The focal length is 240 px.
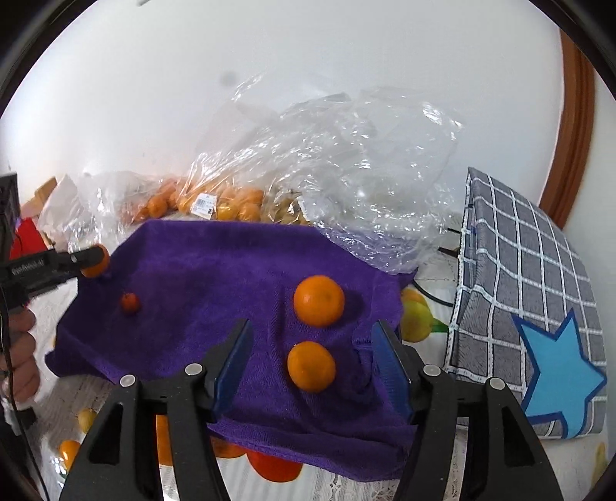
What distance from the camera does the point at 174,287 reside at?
23.0 cm

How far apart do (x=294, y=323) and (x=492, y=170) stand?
42.6cm

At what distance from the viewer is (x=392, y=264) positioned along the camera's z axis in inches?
7.94

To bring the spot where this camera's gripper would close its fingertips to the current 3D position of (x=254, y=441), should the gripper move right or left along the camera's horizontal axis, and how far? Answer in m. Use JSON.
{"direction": "left", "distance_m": 0.033}

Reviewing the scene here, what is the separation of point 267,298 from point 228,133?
29.9 cm

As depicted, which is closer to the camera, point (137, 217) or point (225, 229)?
point (225, 229)

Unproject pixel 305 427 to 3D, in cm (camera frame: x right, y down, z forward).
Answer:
(-0.5, 10.7, 12.8)

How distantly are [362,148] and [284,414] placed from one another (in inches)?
10.43

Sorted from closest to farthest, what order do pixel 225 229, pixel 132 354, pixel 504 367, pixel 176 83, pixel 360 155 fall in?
pixel 504 367 → pixel 132 354 → pixel 360 155 → pixel 225 229 → pixel 176 83

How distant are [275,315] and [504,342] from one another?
21.0cm

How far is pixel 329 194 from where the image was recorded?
270mm

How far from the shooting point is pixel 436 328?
0.20 metres

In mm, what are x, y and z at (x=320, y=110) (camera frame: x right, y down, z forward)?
(12, -223, 299)

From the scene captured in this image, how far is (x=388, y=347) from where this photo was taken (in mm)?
89

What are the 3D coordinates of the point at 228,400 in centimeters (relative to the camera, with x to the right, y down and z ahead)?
(-3.0, 5.0, 7.1)

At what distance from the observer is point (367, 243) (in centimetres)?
22.6

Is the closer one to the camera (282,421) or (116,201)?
(282,421)

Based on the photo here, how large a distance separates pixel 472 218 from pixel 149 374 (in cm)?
37.8

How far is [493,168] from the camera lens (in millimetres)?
315

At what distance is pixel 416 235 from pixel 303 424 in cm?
19.0

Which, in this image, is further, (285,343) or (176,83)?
(176,83)

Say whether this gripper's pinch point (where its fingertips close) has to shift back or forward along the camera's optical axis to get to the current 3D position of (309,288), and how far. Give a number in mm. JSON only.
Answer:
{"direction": "forward", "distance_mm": 64}

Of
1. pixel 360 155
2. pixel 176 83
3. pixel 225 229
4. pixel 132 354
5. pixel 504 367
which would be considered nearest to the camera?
pixel 504 367

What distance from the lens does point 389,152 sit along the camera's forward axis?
21.3cm

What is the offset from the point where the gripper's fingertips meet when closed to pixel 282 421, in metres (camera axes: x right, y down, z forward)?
(-0.021, 0.070, 0.003)

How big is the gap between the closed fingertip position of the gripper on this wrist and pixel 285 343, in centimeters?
6.5

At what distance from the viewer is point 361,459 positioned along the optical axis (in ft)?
0.30
